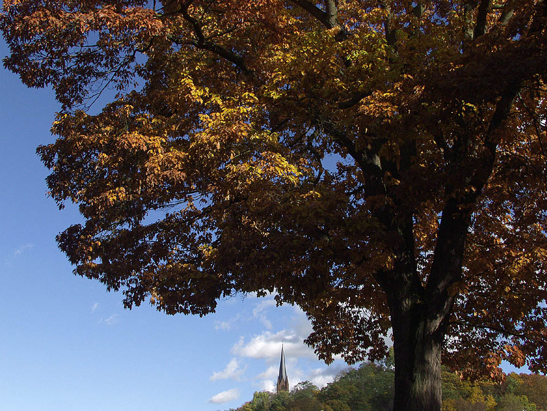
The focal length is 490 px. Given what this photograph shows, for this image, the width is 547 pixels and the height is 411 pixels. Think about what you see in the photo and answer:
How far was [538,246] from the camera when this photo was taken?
34.2ft

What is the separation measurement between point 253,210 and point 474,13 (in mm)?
8782

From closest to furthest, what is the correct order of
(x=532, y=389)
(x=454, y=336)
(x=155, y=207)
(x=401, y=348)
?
1. (x=401, y=348)
2. (x=155, y=207)
3. (x=454, y=336)
4. (x=532, y=389)

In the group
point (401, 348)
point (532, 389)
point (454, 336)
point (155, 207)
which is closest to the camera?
point (401, 348)

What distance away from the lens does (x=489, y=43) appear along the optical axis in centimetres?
805

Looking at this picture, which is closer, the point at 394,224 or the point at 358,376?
the point at 394,224

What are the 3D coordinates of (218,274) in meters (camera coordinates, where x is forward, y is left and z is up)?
(10.42, 1.17, -1.48)

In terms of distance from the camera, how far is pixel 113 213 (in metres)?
10.7

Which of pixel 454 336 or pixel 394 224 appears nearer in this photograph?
pixel 394 224

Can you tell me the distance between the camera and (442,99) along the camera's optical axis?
7831 mm

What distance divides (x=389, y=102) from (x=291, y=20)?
5.01 m

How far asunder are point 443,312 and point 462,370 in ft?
21.2

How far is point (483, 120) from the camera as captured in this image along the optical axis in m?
10.6

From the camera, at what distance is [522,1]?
27.5 feet

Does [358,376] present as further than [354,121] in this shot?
Yes

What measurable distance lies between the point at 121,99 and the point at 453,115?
7.77 meters

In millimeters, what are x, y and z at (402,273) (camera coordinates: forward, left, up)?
(9740, -2573, -1367)

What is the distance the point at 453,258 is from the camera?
921 cm

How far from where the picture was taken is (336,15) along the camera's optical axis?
12314 mm

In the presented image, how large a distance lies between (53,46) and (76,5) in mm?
1235

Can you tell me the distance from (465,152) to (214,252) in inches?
226

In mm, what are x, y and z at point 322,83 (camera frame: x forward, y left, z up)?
(11069, -1116, 2761)

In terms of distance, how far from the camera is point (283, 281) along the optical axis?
949cm
